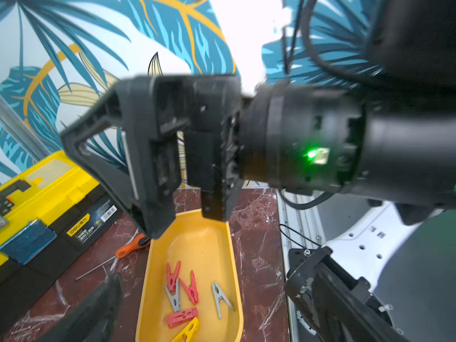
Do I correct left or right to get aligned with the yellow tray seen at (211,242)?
left
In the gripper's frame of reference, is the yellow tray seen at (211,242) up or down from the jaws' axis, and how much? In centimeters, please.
down by 25.0 centimetres
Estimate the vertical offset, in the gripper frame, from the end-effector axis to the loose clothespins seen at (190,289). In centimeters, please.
down by 26.9 centimetres
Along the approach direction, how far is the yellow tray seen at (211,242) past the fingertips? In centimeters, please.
25.9 centimetres
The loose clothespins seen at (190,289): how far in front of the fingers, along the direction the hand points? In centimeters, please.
17.0 centimetres
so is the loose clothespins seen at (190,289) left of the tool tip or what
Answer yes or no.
yes
